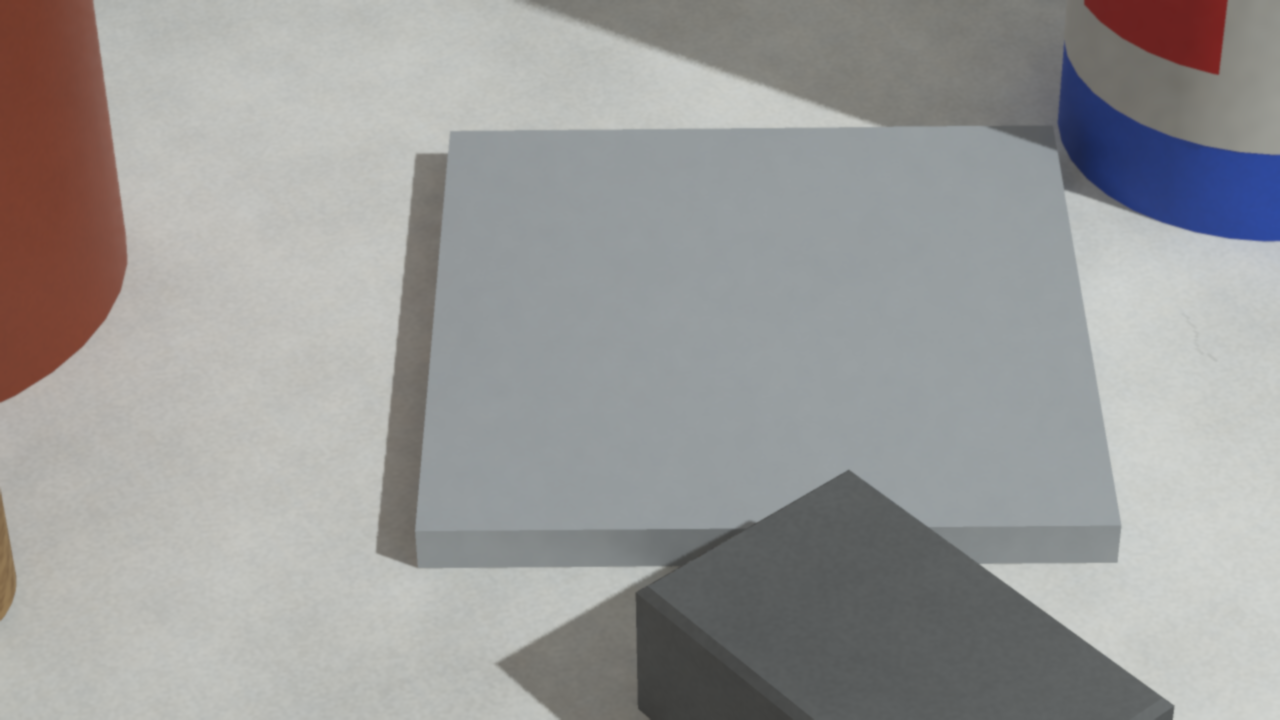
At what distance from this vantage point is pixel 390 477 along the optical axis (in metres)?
0.42

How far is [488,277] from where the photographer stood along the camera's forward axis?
44.0 centimetres

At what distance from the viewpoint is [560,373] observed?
0.42 meters

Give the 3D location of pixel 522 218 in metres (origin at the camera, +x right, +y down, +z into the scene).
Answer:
(-0.016, -0.020, 0.450)

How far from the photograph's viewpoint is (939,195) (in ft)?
1.49

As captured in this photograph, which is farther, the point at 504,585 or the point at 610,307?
the point at 610,307

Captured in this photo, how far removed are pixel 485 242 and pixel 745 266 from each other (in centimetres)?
3.6

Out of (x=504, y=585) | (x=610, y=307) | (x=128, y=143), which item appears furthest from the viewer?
(x=128, y=143)

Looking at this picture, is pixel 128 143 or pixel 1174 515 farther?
pixel 128 143

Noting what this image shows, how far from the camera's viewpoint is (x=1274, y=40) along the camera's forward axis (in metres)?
0.43

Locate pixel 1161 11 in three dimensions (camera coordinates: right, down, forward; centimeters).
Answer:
(7.1, -4.7, 43.9)

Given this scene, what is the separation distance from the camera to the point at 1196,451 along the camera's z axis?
0.42 meters

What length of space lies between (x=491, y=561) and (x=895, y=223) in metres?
0.08

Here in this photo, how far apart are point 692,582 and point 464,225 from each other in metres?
0.10

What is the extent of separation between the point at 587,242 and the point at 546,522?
0.06 meters

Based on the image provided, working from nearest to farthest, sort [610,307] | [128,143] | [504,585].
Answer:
[504,585] → [610,307] → [128,143]

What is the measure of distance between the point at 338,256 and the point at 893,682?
13.1cm

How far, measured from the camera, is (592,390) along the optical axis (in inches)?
16.55

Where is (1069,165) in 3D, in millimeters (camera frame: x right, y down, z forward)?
(63, -28, 470)

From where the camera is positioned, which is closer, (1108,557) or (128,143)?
(1108,557)

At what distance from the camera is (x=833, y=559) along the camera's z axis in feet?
1.22

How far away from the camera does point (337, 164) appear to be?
472 mm

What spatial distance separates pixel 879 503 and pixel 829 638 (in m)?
0.02
